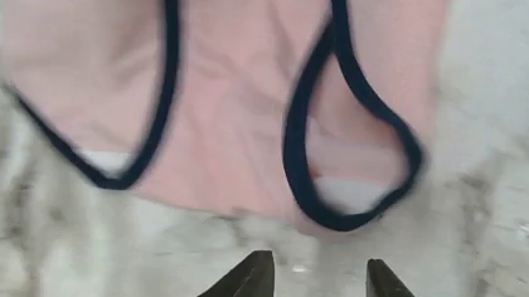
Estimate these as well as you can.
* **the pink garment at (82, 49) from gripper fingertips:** 14.3 cm
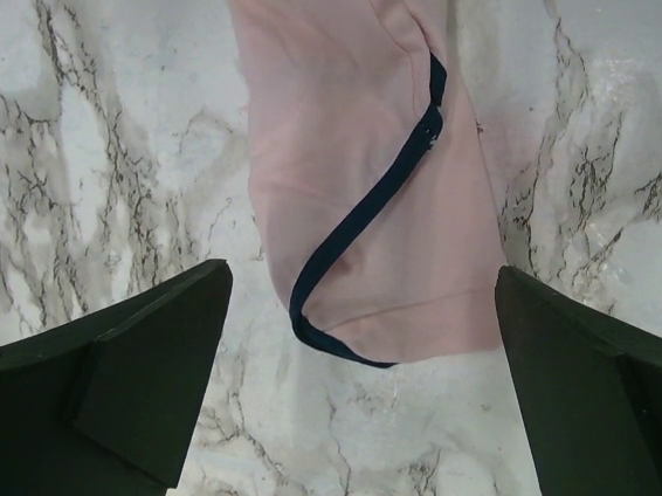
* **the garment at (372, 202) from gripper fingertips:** 3.6 cm
